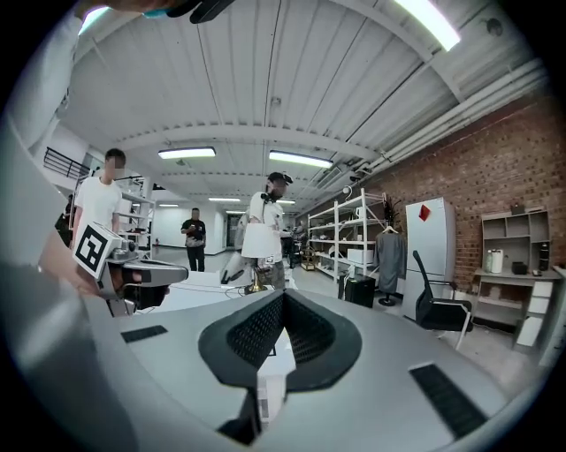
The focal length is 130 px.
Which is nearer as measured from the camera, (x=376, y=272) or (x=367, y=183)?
(x=376, y=272)

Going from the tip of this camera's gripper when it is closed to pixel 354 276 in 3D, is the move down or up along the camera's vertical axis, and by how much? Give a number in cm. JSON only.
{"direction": "down", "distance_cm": 74.3}

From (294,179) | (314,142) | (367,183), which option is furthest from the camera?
(294,179)

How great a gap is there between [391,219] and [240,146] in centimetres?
311.4

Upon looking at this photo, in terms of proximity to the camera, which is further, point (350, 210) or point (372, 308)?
point (350, 210)

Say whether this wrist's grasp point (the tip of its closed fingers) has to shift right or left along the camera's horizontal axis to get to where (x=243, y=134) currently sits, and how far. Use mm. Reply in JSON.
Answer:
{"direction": "left", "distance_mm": 684}

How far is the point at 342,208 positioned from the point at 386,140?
180.7cm

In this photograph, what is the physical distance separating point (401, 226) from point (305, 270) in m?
3.178

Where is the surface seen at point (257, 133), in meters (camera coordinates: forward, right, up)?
(1.919, -0.462, 1.506)

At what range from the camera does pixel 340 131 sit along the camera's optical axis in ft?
6.361

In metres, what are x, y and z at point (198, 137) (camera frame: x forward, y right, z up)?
(1.769, -1.473, 1.484)

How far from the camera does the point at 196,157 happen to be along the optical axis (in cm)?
264.5

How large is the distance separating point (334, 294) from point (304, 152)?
9.815ft

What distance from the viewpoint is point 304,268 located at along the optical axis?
4.456 meters

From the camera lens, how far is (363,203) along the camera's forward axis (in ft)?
7.195

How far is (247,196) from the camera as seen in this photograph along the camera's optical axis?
5.315 metres

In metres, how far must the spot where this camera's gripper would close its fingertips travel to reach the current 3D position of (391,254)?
2.313

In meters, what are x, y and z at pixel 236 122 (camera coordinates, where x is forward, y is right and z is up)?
(1.767, -0.797, 1.665)

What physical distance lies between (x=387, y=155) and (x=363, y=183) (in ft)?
4.030

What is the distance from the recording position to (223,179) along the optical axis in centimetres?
392.5

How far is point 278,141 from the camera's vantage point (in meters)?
2.319

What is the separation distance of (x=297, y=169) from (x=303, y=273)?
10.090 ft

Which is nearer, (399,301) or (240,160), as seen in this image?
(399,301)

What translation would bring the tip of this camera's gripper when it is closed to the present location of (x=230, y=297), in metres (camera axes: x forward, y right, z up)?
(0.495, -0.276, -0.316)

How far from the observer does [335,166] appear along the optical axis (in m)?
3.019

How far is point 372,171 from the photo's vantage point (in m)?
2.447

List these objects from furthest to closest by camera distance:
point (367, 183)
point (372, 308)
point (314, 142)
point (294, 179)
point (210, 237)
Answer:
point (210, 237)
point (294, 179)
point (367, 183)
point (314, 142)
point (372, 308)
